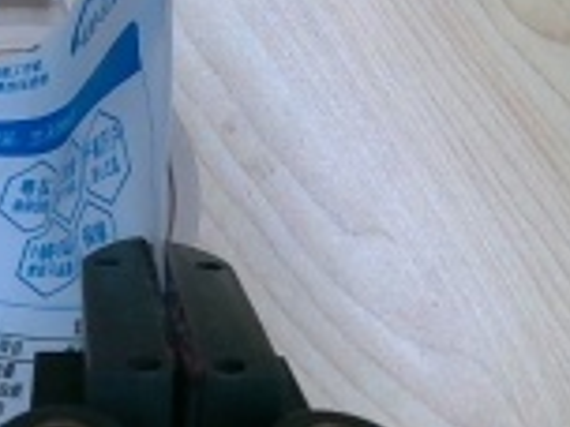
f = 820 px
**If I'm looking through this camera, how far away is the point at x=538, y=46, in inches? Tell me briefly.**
The point at x=538, y=46 sits 12.6 in from the camera.

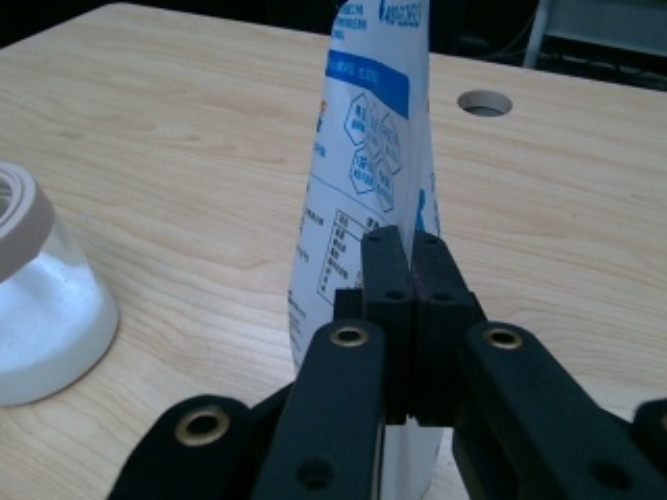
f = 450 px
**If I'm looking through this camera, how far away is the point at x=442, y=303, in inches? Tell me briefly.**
The point at x=442, y=303 sits 3.1 in from the camera.

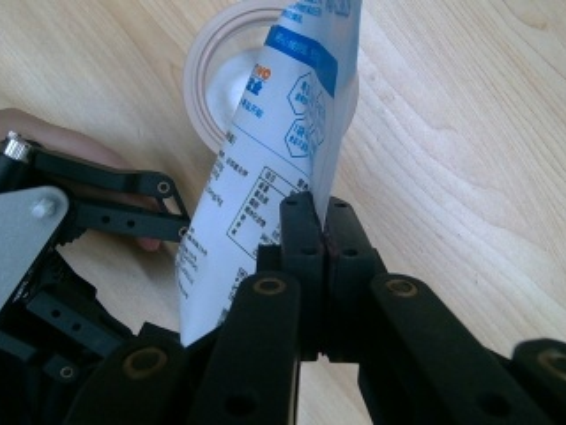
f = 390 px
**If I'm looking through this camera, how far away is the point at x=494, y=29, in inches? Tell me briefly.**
The point at x=494, y=29 sits 10.5 in from the camera.

